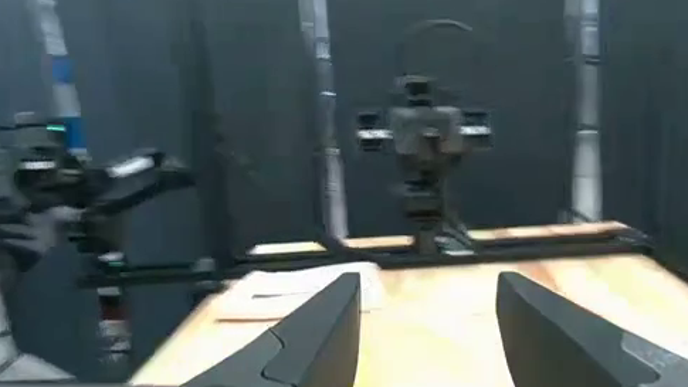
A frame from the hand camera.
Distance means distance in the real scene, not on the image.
spatial distance the point at (546, 84) to the point at (555, 13) = 8.3 inches
spatial distance the point at (153, 170) to the point at (189, 27) = 11.3 inches
spatial distance the point at (121, 92) to the point at (420, 291) = 51.9 inches
lens-to-point at (664, 58) distance = 45.8 inches
the point at (555, 13) to the point at (420, 291) depth separation = 27.1 inches
the point at (546, 84) range from camera = 56.0 inches
the point at (121, 92) camera depth = 62.3 inches
